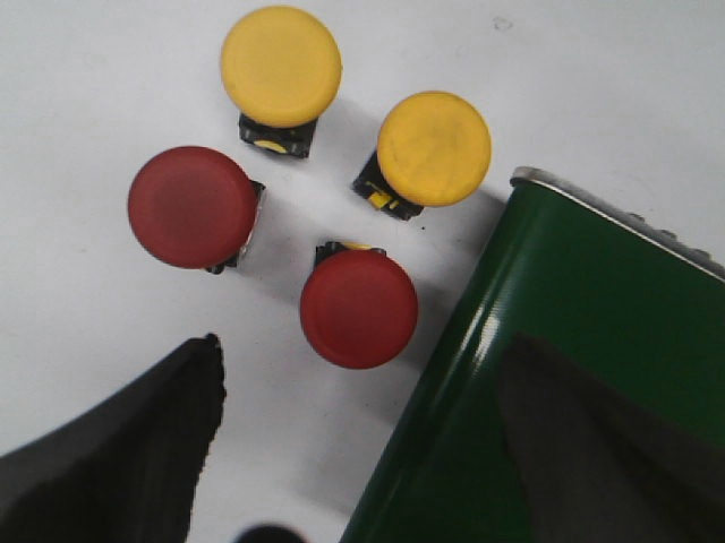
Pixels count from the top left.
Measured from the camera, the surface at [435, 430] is 0.19 m away.
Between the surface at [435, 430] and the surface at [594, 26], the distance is 0.20 m.
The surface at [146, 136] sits 0.24 m from the camera.
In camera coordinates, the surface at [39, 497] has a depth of 0.06 m.
